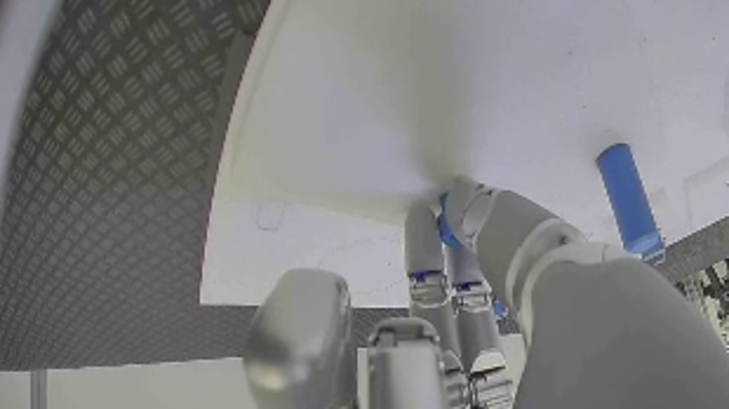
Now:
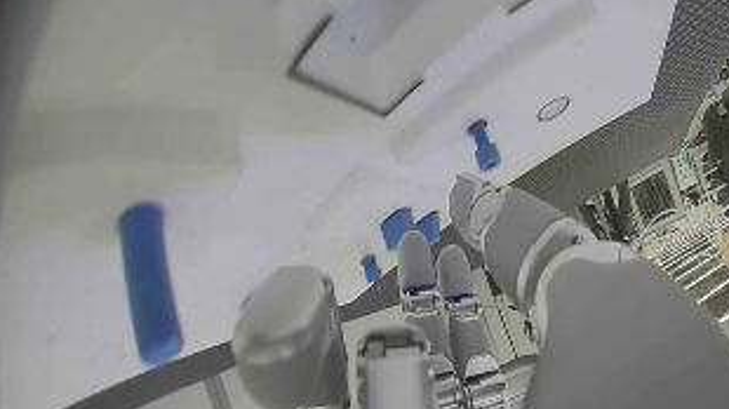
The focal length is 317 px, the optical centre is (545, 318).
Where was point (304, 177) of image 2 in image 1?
[653, 177]
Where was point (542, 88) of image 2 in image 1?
out of view
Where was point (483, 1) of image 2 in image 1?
out of view
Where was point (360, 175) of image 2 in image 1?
[669, 190]
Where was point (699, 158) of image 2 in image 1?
out of view
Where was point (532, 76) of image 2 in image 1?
out of view
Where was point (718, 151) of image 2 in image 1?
out of view
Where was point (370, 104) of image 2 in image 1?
out of view
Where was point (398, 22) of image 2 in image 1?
out of view
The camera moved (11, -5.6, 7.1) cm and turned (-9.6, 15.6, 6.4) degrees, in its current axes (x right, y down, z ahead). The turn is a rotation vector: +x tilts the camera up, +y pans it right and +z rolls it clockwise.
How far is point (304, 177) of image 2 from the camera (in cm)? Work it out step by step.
Same point in image 1: (653, 177)
Lens distortion: too large to triangulate
Depth ≈ 10.7 cm
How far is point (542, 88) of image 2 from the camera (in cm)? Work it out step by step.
Same point in image 1: out of view, so can't triangulate
Depth ≈ 14.8 cm
